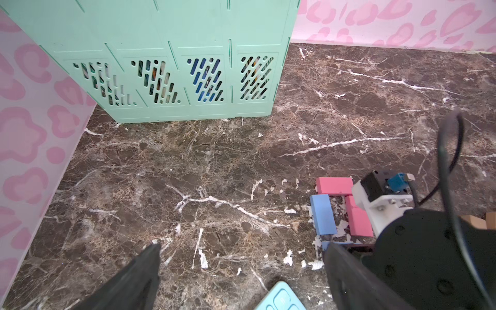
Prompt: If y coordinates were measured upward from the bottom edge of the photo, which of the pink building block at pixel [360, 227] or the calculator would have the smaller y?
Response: the calculator

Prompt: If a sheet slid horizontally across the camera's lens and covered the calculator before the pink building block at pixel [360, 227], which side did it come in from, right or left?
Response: left

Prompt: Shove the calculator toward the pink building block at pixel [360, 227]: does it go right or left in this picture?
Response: right

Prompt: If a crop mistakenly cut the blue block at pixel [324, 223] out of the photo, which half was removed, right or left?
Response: right

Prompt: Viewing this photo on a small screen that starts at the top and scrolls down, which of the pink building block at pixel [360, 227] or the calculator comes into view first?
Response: the pink building block

